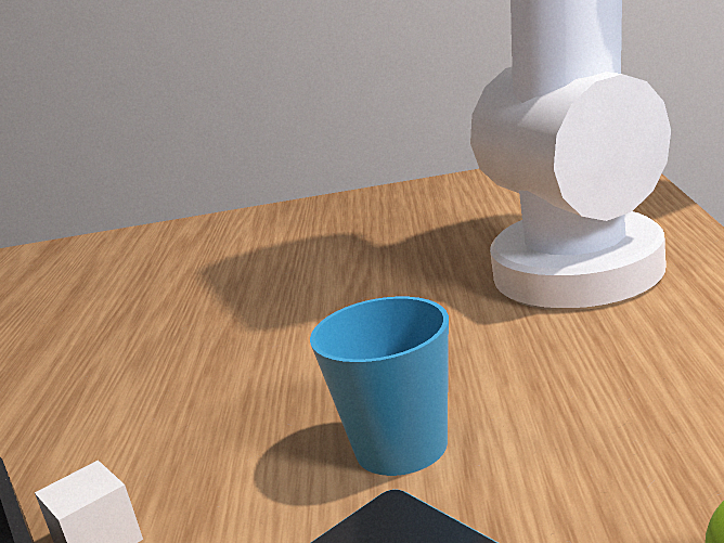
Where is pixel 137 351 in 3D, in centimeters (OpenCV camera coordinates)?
(-18.5, 6.6, 73.0)

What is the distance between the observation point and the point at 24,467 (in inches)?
23.29

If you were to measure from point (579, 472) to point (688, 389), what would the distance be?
0.344 ft

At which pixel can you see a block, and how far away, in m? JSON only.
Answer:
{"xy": [89, 508], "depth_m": 0.472}

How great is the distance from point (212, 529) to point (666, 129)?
419 millimetres

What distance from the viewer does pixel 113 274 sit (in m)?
0.917

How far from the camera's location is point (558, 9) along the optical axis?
604 millimetres

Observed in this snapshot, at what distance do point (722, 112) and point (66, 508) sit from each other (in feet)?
7.843

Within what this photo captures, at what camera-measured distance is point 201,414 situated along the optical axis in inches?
24.19

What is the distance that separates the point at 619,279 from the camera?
0.644 metres

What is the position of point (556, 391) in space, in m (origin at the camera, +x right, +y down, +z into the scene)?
(0.125, 0.077, 0.559)

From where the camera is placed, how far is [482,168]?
2.326 ft

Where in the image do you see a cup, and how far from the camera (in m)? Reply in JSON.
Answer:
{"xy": [389, 389], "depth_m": 0.475}

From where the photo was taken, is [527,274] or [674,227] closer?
[527,274]

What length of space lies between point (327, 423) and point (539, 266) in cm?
20.6

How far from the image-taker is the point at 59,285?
915mm

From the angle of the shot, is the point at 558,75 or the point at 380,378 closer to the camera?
the point at 380,378

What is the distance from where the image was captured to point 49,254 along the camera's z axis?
3.349 feet

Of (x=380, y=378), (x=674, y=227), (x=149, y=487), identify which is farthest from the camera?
(x=674, y=227)
